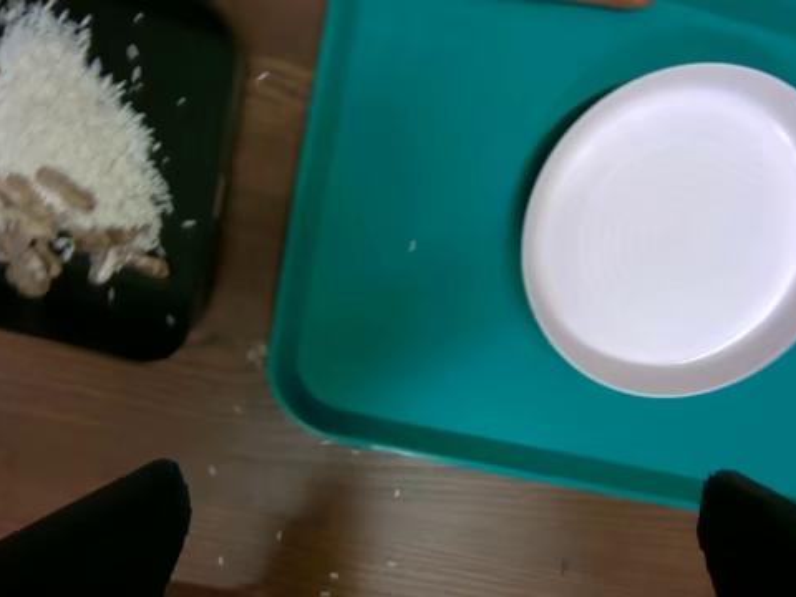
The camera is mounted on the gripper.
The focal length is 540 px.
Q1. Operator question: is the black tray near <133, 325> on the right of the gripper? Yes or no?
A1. no

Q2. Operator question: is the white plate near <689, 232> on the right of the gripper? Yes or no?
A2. yes

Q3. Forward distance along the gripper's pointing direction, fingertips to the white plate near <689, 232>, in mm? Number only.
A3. 233

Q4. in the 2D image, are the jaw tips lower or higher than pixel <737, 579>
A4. higher

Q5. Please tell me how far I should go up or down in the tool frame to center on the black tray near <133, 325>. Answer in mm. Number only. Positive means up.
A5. -81

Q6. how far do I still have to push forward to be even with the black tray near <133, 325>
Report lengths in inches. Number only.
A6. 8.2

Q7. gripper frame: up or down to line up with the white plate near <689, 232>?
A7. down

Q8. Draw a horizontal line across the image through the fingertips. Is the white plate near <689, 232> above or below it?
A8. above

